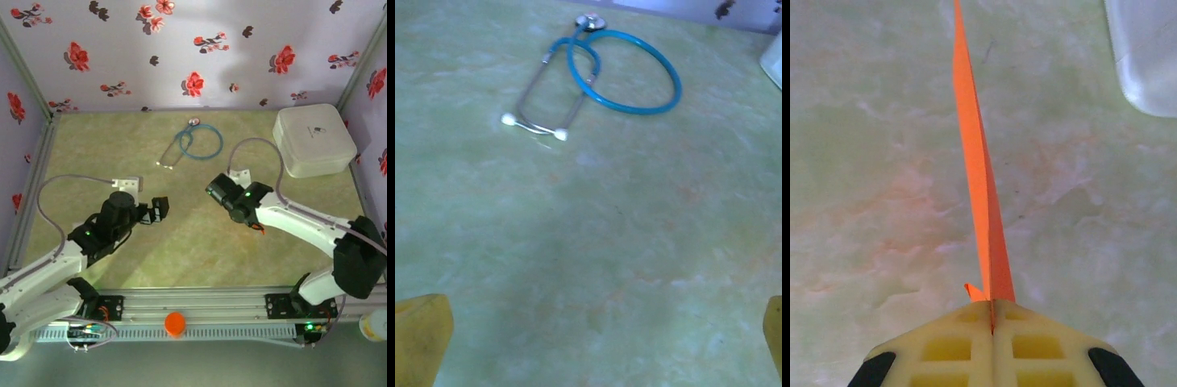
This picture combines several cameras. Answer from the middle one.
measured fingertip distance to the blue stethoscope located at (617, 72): 380 millimeters
